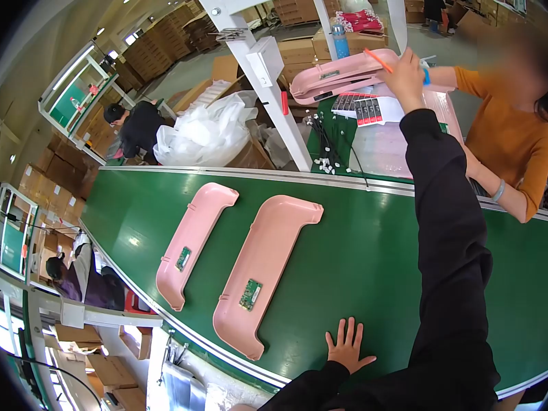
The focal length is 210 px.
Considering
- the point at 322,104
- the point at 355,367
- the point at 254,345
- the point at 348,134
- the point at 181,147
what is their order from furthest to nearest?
the point at 181,147, the point at 322,104, the point at 348,134, the point at 254,345, the point at 355,367

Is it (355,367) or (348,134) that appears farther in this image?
(348,134)

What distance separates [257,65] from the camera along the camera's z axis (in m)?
0.333

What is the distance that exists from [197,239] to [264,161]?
853 mm

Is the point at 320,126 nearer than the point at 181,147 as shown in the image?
Yes

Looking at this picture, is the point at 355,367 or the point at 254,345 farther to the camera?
the point at 254,345

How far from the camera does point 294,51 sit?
1475mm

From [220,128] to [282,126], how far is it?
2.913 ft

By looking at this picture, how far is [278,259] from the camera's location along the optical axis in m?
0.599

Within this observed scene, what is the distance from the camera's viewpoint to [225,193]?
0.753 m

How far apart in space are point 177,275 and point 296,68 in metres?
1.920

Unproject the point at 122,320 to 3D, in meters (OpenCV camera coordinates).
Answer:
(-0.545, 0.404, 0.517)

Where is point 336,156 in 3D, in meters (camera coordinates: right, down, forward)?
(0.207, -0.164, 0.675)

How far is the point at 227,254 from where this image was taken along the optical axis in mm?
669

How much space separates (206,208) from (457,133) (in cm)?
97.6

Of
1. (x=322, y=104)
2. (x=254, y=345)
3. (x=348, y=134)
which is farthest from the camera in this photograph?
(x=322, y=104)

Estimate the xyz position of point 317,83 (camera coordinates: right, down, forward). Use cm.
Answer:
(18.1, -54.2, 80.6)

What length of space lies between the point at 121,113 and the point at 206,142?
904mm

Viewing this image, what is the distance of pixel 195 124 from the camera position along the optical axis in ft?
3.963

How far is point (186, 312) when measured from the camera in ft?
2.075

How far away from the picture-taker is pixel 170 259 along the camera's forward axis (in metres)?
0.744

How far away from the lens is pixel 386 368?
34.5 centimetres

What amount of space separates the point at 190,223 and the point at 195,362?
0.525m
